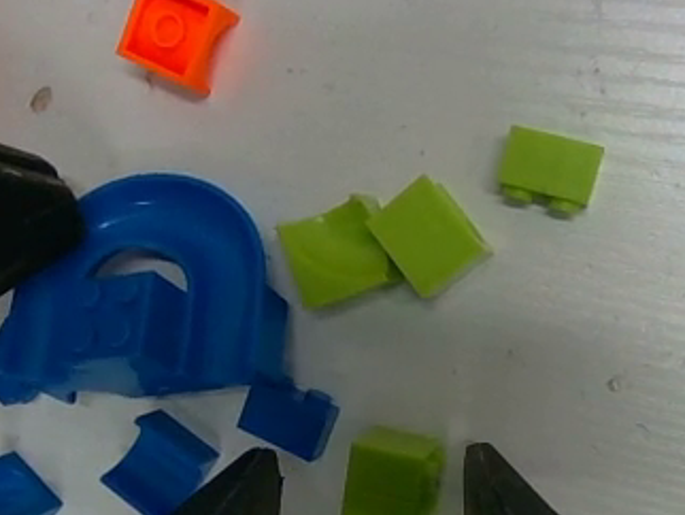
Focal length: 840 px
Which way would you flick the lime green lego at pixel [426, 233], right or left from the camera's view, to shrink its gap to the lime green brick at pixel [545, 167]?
right

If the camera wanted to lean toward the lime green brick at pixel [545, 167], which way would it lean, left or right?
right

